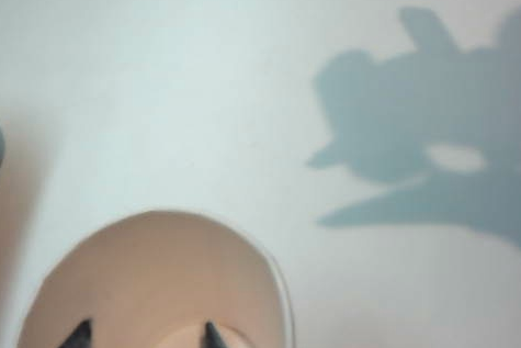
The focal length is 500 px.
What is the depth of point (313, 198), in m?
0.233
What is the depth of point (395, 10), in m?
0.293
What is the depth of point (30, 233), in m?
0.251
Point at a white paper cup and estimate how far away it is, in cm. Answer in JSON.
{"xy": [157, 273], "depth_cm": 16.5}
